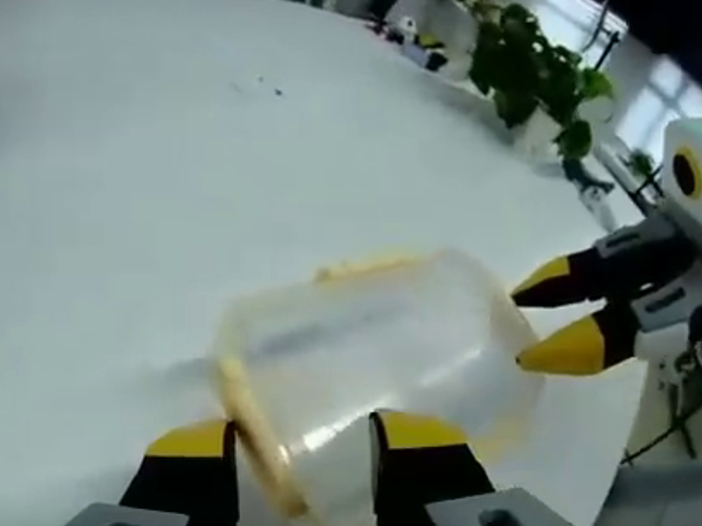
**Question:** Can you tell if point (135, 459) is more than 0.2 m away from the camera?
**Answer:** Nope

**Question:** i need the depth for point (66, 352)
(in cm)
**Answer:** 14.5 cm

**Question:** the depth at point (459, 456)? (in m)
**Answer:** 0.079 m

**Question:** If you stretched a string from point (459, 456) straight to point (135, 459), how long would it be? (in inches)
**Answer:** 5.8 in

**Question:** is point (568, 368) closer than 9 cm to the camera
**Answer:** Nope

